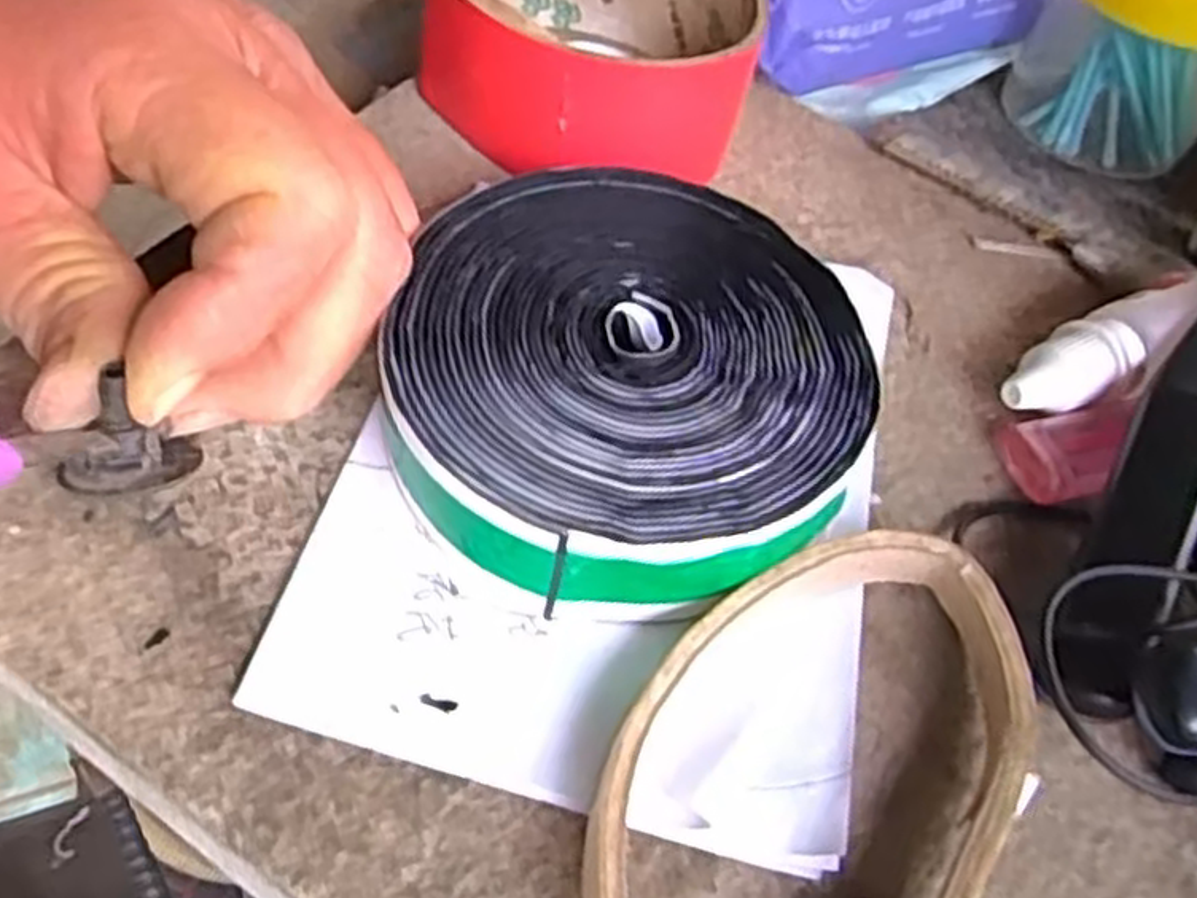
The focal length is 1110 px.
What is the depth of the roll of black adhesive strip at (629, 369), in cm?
22.1
